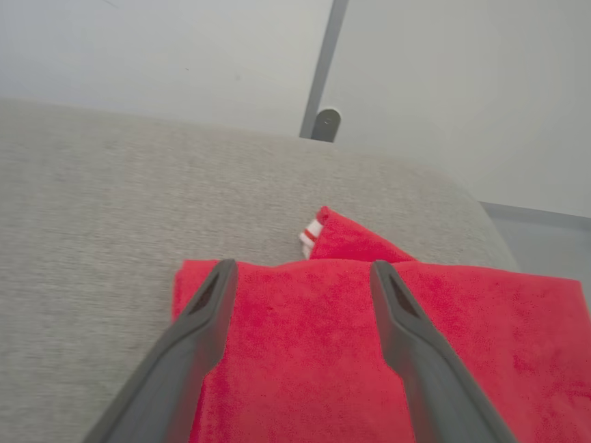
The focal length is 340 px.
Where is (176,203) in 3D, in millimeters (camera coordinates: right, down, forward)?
(-86, -13, 243)

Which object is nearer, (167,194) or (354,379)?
(354,379)

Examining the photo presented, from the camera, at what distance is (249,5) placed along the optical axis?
0.39 meters

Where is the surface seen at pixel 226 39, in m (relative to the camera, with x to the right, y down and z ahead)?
(-0.087, -0.229, 0.416)

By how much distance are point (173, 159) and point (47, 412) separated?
0.19 m

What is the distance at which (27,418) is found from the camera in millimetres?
145

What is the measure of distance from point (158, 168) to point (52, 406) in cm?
16.9

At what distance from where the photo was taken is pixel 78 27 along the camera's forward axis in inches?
15.05

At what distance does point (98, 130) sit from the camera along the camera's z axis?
0.28 m

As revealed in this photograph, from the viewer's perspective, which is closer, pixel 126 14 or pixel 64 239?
pixel 64 239

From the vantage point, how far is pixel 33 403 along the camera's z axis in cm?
14.8

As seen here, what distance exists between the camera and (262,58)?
440mm

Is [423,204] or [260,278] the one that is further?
[423,204]

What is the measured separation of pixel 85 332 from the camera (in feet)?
0.57

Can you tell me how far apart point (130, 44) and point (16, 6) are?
0.12m

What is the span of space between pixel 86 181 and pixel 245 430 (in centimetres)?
19.7

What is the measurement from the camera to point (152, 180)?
0.828 ft
